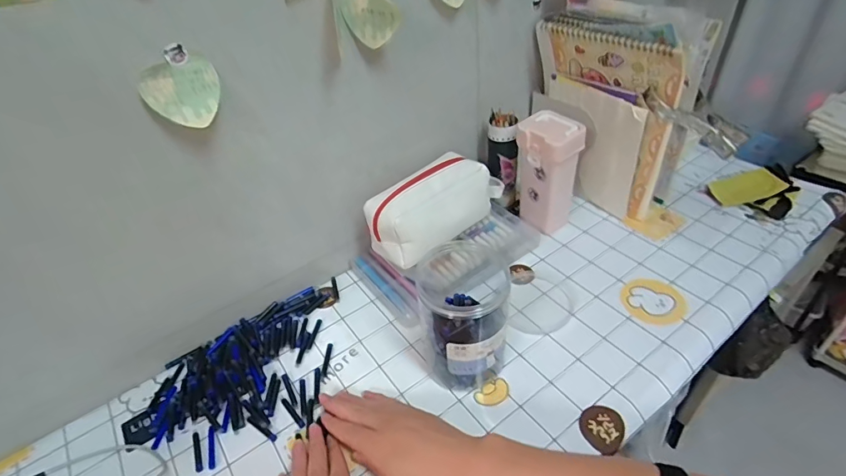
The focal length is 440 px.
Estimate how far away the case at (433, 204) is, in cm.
63.3
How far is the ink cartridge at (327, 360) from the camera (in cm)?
56.5
